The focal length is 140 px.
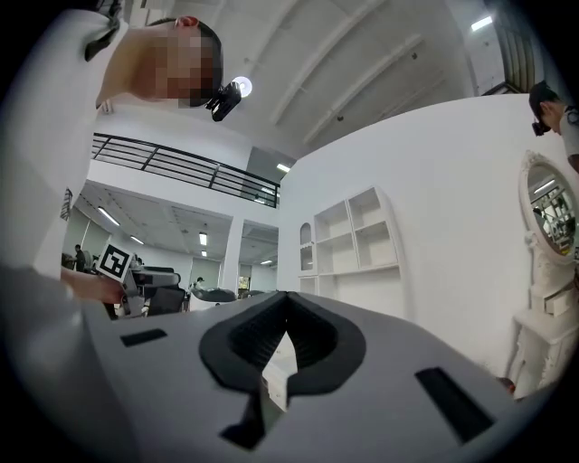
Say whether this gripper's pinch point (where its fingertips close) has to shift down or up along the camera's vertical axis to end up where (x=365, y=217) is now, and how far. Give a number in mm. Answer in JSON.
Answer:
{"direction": "up", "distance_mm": 134}

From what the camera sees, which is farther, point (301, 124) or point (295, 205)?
point (301, 124)

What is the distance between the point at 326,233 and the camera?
1492 mm

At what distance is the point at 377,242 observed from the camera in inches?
42.08

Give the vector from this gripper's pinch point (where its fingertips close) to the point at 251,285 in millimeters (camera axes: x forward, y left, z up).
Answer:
(6569, 1957, -3083)

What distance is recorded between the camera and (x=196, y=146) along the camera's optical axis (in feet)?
9.214

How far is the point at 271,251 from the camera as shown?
5.415 metres

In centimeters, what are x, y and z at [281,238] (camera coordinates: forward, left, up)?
(266.0, 13.1, -24.7)

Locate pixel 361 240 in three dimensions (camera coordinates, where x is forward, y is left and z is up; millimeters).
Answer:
(1063, -615, -121)

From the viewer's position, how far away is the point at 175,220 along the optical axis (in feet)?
9.665

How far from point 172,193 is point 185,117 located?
2.899 meters

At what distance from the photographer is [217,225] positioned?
325.0cm

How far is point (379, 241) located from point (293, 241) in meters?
1.411

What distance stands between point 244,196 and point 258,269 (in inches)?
199.01

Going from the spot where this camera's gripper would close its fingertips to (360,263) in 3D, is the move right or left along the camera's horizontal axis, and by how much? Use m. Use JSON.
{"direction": "right", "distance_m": 0.553}

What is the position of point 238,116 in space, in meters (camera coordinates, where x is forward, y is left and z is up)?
(3.598, 1.638, 3.591)

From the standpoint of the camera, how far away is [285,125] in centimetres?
436.8

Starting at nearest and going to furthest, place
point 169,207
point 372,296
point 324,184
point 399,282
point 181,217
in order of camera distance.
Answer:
point 399,282 → point 372,296 → point 324,184 → point 169,207 → point 181,217

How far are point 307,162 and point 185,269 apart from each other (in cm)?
707.7

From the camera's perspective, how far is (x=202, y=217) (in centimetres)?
293.5

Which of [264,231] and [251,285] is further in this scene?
[251,285]

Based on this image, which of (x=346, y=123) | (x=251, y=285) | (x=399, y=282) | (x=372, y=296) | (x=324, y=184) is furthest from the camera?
(x=251, y=285)

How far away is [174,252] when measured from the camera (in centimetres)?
547.0

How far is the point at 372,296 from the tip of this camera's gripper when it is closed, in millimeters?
1284

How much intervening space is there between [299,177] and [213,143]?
8.757ft

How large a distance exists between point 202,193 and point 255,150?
103.58 inches

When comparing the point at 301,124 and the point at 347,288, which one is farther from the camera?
the point at 301,124
